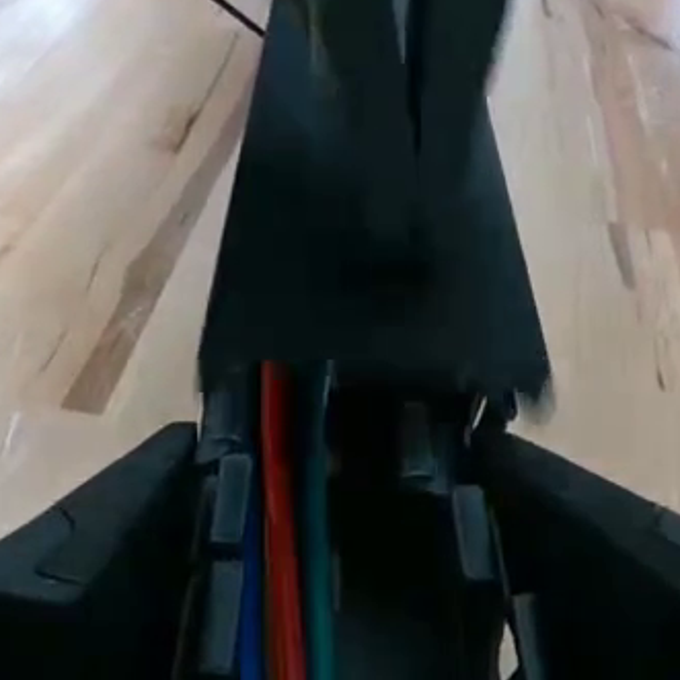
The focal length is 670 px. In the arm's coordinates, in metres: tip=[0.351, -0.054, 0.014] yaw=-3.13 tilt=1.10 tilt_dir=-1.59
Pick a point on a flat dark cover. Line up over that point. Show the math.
Flat dark cover: at (366, 274)
Where the gripper would land: (340, 457)
Error right in the image ≈ 0.003 m
Error up in the image ≈ 0.020 m
Image right, in the arm's axes = (cos(yaw), sin(yaw)) = (cos(-3.13), sin(-3.13)) = (-1.000, -0.012)
Image up, in the arm's axes = (-sin(yaw), cos(yaw)) = (0.012, -1.000)
Move = error right × image right + error up × image up = 0.003 × (-1.000, -0.012) + 0.020 × (0.012, -1.000) = (-0.003, -0.020) m
Target = tip + move = (0.351, -0.054) + (-0.003, -0.020) = (0.348, -0.074) m
Length of the move = √((-0.003)² + (-0.020)²) = 0.02022 m
Lined up before the move (within 0.02 m)? 0.02022 ≥ 0.02, so no
